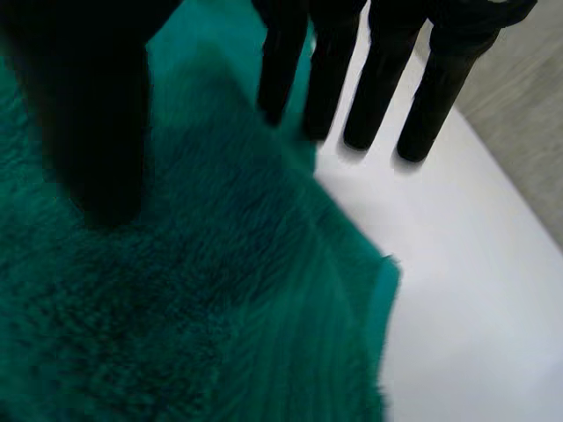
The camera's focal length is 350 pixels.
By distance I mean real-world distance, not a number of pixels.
The distance of the spot at (392, 149) from the spot at (484, 117) is about 0.306 m.
The camera sees the spot at (484, 117) at a depth of 0.514 m.
Between the spot at (480, 221) and the spot at (506, 209), the one more in the foreground is the spot at (480, 221).
The distance from the camera to the spot at (530, 88) is 0.468 m.
Comparing the spot at (420, 211) with the spot at (481, 332), the nearer to the camera is the spot at (481, 332).
From where the picture was taken, the spot at (392, 149) is about 0.305 m away.
A straight line from the spot at (420, 211) to the spot at (506, 209) would be 0.205 m long.
The 3D distance between the spot at (480, 221) and the spot at (530, 88) comes to 0.265 m.
